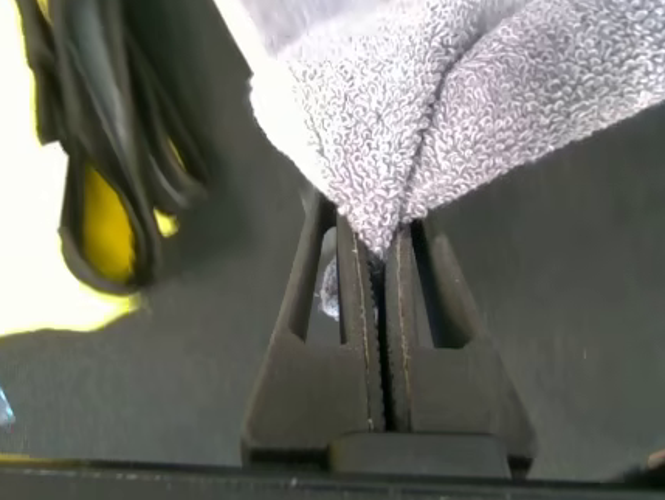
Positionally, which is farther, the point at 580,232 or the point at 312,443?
the point at 580,232

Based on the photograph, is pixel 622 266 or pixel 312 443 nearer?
pixel 312 443

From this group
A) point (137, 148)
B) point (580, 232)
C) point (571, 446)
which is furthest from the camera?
point (571, 446)

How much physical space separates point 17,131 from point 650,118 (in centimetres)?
26.2

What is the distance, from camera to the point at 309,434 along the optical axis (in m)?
0.08

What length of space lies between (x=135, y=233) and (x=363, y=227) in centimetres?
10.6

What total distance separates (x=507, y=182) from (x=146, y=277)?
0.16 metres

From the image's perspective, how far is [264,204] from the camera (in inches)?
9.03

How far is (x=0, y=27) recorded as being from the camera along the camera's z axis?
0.17m

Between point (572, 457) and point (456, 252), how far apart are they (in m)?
0.13

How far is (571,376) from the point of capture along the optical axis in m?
0.26

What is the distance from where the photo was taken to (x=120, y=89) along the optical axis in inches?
7.10

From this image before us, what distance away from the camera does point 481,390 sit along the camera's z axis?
0.284ft

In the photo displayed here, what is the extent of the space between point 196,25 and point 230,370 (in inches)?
6.36

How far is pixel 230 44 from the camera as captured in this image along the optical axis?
0.21 meters

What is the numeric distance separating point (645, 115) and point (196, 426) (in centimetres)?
26.0

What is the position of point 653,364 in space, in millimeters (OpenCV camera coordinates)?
(160, 57, 254)

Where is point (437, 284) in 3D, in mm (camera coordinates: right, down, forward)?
(22, 7, 106)

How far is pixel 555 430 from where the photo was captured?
264 millimetres

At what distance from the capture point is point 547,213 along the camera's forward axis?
0.762ft

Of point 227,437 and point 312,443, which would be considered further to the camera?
point 227,437

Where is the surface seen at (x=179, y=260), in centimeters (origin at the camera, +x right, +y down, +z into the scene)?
(-7.3, 0.5, 23.6)

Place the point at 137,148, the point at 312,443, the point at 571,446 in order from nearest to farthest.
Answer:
the point at 312,443, the point at 137,148, the point at 571,446
